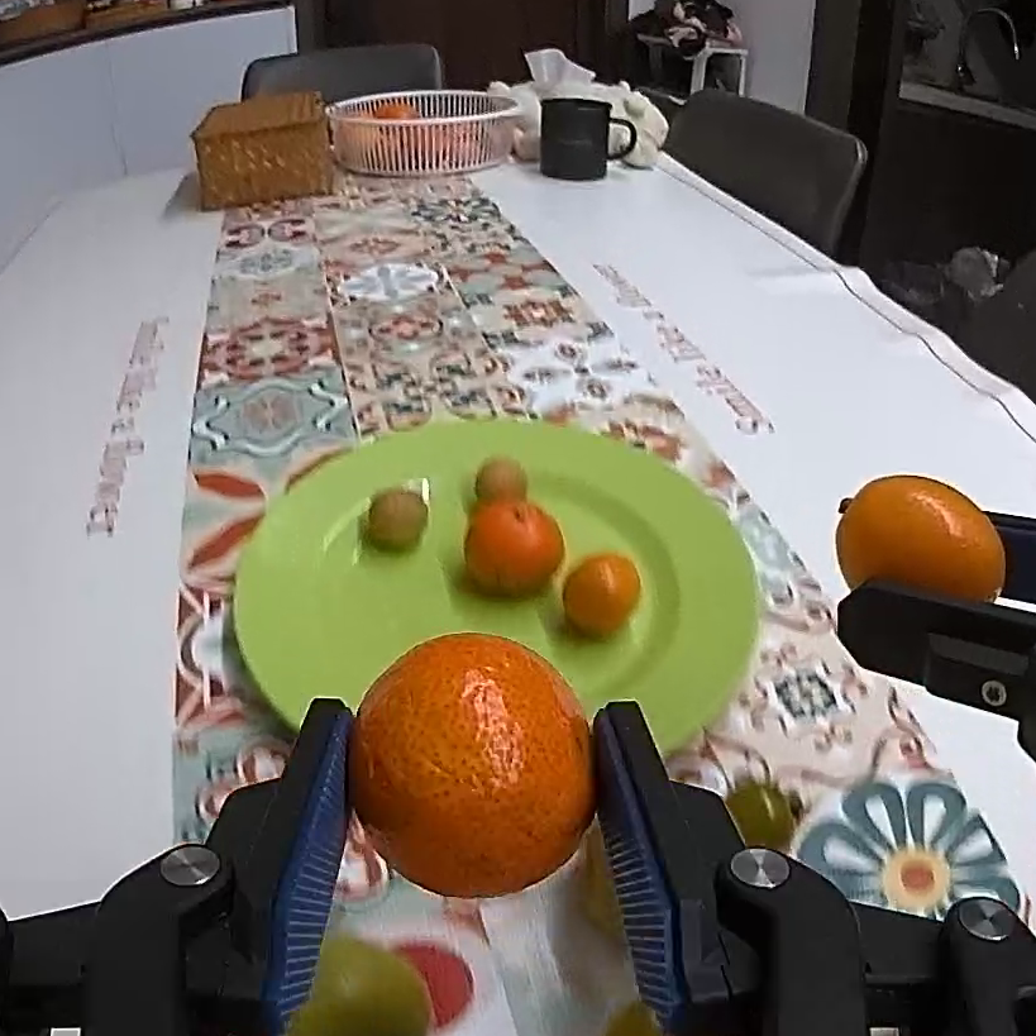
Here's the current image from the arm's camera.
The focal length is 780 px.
Starting at the camera, which would the arm touch after the shorter straight move, the black mug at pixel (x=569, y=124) or the orange at pixel (x=471, y=763)?
[A] the orange [B] the black mug
Answer: A
If a portrait-mode effect kept the foreground crisp and blurred the background, which of the orange at pixel (x=471, y=763) or the black mug would end up blurrier?
[A] the orange [B] the black mug
Answer: B
